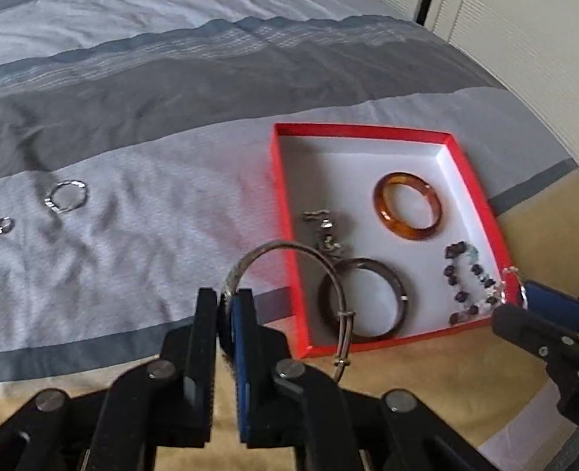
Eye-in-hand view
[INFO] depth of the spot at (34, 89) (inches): 13.7
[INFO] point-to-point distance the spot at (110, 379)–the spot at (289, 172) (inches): 9.3
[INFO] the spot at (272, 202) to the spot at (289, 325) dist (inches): 4.4
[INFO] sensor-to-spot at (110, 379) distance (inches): 8.3
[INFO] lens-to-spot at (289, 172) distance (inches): 13.3
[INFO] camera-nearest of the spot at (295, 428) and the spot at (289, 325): spot at (295, 428)
